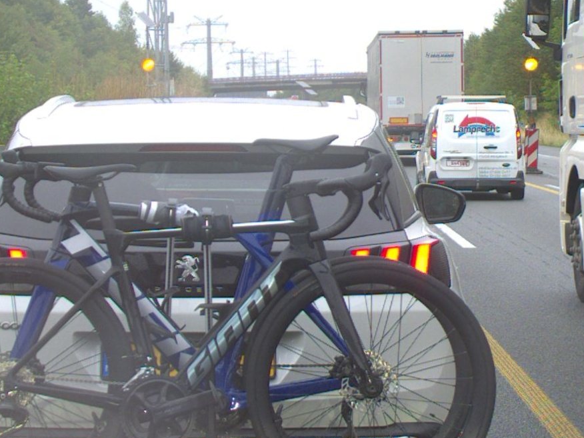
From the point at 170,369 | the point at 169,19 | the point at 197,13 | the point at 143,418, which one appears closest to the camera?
the point at 143,418

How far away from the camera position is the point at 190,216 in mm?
6547

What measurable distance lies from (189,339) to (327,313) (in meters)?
0.71

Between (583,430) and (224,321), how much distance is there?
5012 millimetres

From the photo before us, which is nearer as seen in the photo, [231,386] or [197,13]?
[231,386]

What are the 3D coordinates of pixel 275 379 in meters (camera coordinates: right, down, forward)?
(-0.05, 0.47, 6.70)

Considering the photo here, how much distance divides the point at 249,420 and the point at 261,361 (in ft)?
0.55

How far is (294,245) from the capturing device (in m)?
6.14

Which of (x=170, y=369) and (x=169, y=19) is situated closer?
(x=170, y=369)

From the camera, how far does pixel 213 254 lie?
6148 mm

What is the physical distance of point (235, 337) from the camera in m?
5.94

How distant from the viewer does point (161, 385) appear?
6110mm

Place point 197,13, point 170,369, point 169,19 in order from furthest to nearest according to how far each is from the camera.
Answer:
1. point 197,13
2. point 169,19
3. point 170,369

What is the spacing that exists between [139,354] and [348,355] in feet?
2.59

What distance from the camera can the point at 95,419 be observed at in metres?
6.13

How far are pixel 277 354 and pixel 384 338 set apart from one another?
75cm

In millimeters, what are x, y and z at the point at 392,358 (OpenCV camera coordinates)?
(298, 409, 6783)

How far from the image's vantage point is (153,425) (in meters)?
6.02

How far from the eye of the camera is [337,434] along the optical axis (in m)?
6.72

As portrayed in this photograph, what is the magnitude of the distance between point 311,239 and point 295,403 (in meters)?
0.46

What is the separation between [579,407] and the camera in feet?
39.2

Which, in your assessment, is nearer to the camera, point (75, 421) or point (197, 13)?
point (75, 421)

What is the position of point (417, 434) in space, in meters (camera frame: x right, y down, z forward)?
(0.37, 0.64, 6.83)
